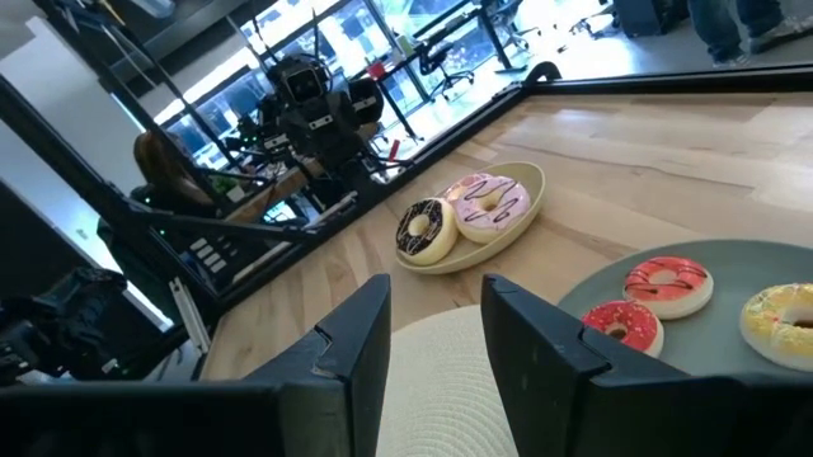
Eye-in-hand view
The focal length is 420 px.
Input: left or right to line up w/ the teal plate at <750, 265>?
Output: Right!
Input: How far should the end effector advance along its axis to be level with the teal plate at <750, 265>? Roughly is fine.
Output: About 13 cm.
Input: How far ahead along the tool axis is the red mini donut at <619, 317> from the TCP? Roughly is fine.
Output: It's 13 cm.
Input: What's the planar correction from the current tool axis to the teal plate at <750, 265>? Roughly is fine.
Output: The in-plane displacement from the gripper axis to the teal plate at <750, 265> amounts to 20 cm to the right and 5 cm down.
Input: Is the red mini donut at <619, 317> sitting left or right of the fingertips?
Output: That's right.
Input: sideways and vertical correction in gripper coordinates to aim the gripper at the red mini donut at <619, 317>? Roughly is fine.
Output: You'd move 12 cm to the right and 9 cm down.
